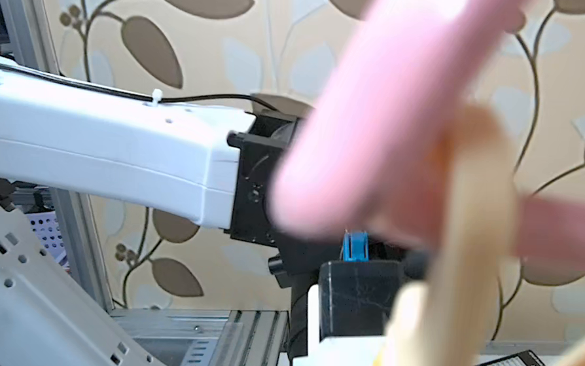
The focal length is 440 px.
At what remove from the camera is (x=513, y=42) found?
513 mm

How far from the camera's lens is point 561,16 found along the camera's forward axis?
49.3 cm

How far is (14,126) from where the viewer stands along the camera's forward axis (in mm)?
271

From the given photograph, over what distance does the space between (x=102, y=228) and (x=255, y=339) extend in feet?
0.941

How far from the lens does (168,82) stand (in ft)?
1.989

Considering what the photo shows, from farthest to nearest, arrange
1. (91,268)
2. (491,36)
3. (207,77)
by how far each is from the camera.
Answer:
1. (91,268)
2. (207,77)
3. (491,36)

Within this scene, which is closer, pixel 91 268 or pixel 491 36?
pixel 491 36

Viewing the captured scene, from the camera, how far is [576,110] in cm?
52.7

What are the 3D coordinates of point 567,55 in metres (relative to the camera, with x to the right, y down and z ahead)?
(0.338, -0.145, 0.507)

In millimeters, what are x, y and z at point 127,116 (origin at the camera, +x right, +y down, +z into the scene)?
(-94, -37, 265)

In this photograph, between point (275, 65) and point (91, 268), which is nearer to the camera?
point (275, 65)

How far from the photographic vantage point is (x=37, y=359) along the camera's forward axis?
0.330 meters

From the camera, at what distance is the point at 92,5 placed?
58.6cm

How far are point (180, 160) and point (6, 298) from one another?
0.163 meters

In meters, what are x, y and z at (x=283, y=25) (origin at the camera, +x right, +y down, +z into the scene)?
(-0.009, -0.187, 0.552)

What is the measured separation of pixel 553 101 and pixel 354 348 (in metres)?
0.503

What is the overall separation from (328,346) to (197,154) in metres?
0.141

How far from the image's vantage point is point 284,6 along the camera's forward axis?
54.4 cm

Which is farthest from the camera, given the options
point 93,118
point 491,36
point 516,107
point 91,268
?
point 91,268

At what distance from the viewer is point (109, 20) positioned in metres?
0.590

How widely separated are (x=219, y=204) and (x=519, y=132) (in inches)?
17.61

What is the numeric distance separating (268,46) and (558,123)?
38.3 cm
